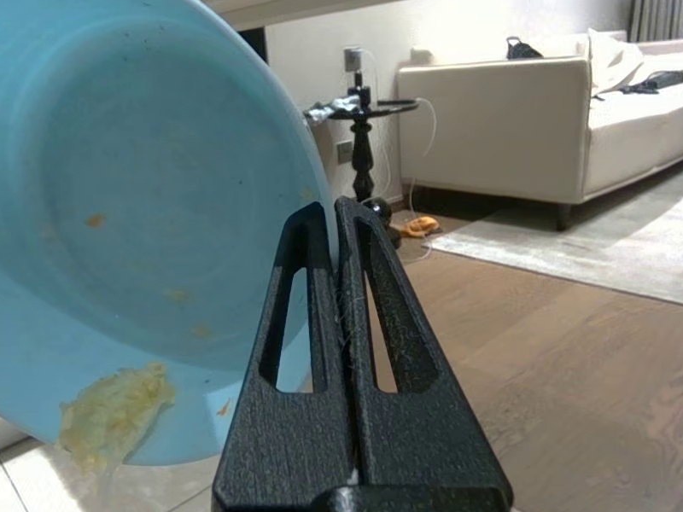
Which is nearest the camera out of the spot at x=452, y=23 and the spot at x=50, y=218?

the spot at x=50, y=218

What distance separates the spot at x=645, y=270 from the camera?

2.12m

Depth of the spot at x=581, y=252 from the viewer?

2.35m

